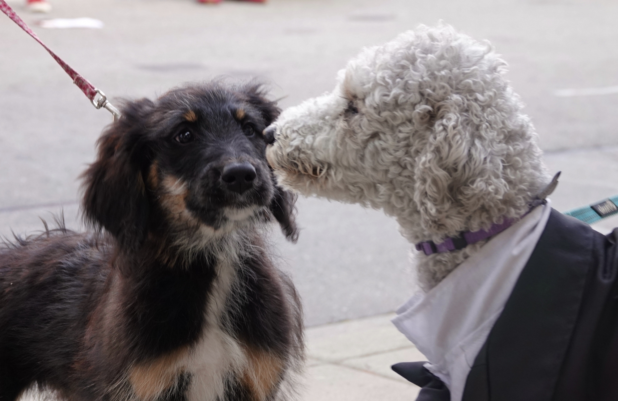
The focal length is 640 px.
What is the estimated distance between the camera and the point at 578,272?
6.81 ft

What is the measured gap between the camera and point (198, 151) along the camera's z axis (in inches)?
110

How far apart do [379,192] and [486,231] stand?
0.42 metres

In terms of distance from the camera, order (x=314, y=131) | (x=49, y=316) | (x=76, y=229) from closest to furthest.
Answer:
(x=314, y=131) < (x=49, y=316) < (x=76, y=229)

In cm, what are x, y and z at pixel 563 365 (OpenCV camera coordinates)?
(81, 53, 205)

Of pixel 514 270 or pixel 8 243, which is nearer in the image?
pixel 514 270

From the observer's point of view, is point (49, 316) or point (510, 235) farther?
point (49, 316)

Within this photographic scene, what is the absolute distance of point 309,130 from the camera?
8.05 ft

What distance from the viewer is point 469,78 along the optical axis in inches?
85.7

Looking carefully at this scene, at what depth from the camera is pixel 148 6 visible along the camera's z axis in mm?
15227

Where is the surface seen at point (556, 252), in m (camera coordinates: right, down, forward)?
(0.81, 0.17, 2.10)

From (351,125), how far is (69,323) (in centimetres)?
160

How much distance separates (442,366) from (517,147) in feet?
2.68

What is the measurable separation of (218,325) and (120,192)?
707 mm

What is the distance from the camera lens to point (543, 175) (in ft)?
7.50

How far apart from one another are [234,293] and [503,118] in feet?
4.54

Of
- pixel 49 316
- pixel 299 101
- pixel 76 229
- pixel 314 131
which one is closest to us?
pixel 314 131

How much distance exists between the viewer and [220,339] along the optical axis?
274 cm

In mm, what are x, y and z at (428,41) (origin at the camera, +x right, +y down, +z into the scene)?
(427, -567, 2299)

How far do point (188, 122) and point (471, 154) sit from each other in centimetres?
133

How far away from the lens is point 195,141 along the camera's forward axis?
2.83 m

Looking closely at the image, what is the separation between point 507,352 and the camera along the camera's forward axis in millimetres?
2070

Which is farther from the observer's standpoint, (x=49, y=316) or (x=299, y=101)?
(x=299, y=101)
